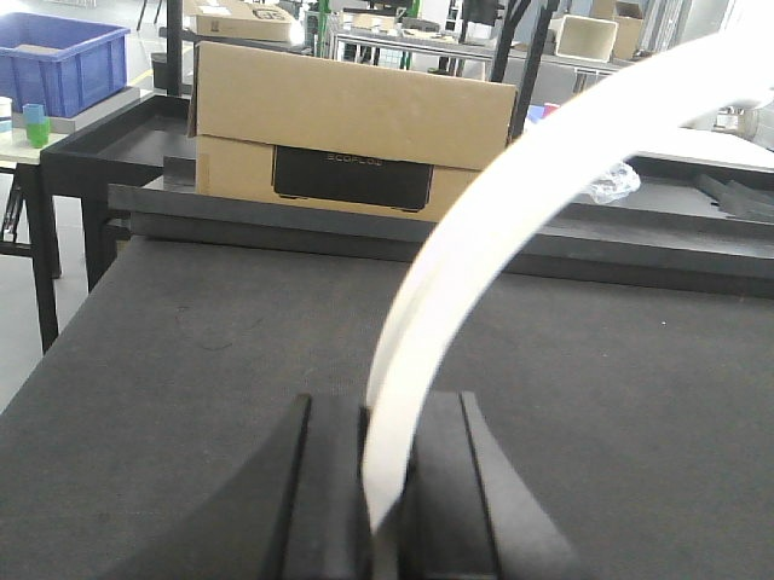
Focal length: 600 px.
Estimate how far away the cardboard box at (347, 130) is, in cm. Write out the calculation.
Physical span ≈ 21.1 cm
Edge pixels: (337, 209), (357, 64)
Span in pixels = √((357 - 337)² + (209 - 64)²) = 146 px
Depth = focal length × physical span / span in pixels = 600 × 21.1 / 146 = 86.7 cm
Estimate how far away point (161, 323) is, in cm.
71.8
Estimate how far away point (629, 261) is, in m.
0.96
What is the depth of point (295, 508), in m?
0.08
